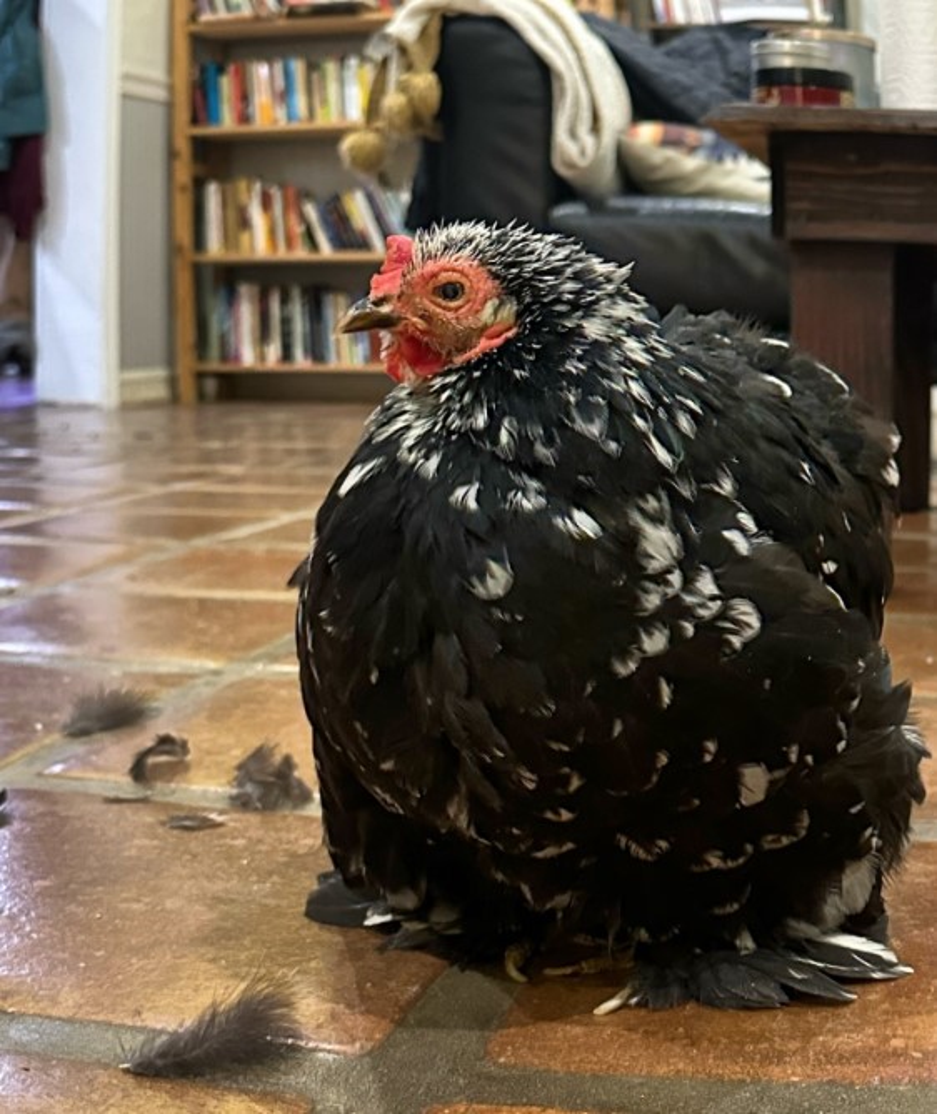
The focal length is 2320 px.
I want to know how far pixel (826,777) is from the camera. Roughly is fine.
~0.77 meters.

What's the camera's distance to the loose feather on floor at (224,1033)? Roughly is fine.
~0.76 meters.

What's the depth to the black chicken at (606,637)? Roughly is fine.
~0.74 meters.

